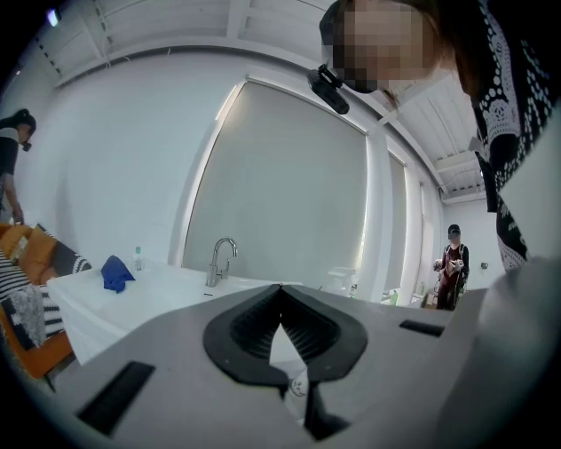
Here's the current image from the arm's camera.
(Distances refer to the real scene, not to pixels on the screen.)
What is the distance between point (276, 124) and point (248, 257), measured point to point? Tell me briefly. Around 112.2 centimetres, point to point.
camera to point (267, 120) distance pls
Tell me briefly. Close to 98.1 centimetres.
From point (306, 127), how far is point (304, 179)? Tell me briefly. About 56.4 centimetres, straight-line.
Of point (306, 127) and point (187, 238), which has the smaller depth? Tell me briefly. Point (187, 238).
